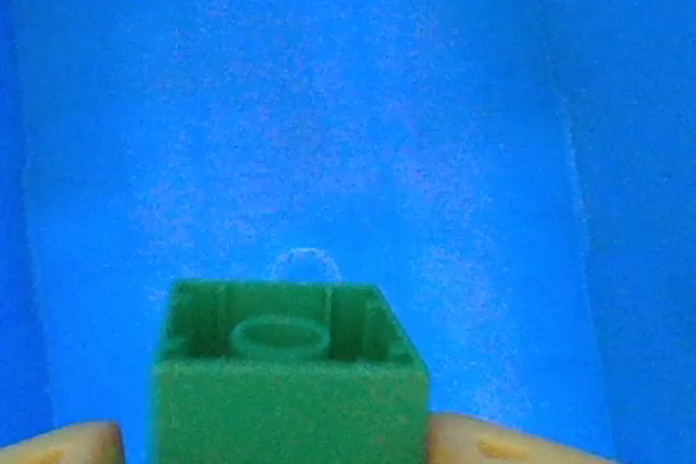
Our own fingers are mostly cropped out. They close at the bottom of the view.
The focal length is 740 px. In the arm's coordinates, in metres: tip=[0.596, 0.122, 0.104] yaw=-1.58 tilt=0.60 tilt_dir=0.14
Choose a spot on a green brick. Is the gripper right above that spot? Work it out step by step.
Green brick: at (288, 385)
Spot straight below the gripper: (271, 453)
Error right in the picture ≈ 0.003 m
Error up in the picture ≈ 0.010 m
Picture right, in the arm's axes = (cos(yaw), sin(yaw)) = (cos(-1.58), sin(-1.58)) = (-0.009, -1.000)
Picture up, in the arm's axes = (-sin(yaw), cos(yaw)) = (1.000, -0.009)
Move = error right × picture right + error up × picture up = 0.003 × (-0.009, -1.000) + 0.010 × (1.000, -0.009) = (0.010, -0.003) m
Target = tip + move = (0.596, 0.122) + (0.010, -0.003) = (0.606, 0.119) m
Distance to move = √(0.010² + (-0.003)²) = 0.010 m
Lined up (within 0.02 m)? 0.010 < 0.02, so yes
